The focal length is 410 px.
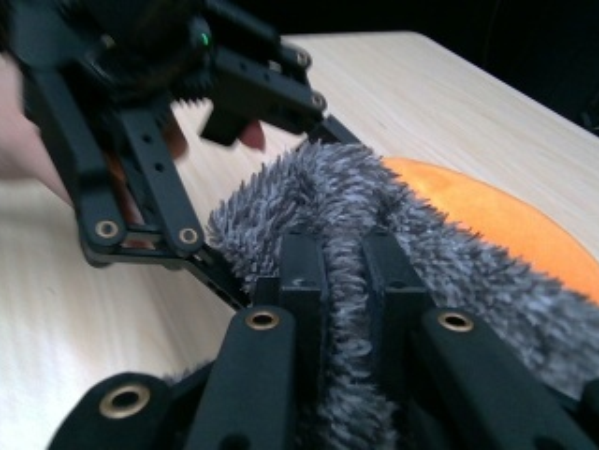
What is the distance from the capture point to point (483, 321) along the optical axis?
68mm

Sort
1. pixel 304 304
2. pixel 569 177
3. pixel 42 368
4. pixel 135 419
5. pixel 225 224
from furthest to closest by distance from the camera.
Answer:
pixel 569 177, pixel 42 368, pixel 225 224, pixel 304 304, pixel 135 419

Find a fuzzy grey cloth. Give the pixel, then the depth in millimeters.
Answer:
(347, 225), 101 millimeters

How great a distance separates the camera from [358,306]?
0.085 m

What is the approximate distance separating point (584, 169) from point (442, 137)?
148mm

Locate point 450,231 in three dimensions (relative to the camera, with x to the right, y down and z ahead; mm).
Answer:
(43, 2, 117)

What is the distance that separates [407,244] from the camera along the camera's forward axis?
0.360ft

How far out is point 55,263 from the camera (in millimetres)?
231

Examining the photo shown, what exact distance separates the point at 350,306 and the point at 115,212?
7.2 cm

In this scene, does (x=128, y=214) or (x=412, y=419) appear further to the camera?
(x=128, y=214)

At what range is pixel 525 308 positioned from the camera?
0.095 metres

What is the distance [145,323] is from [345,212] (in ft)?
0.504

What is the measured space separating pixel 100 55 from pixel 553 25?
1.553 metres

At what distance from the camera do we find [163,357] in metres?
0.202

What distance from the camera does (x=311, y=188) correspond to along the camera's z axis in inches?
4.65

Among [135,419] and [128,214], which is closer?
[135,419]

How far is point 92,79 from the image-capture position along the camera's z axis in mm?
122

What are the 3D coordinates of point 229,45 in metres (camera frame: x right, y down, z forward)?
(-0.028, -0.072, 0.162)
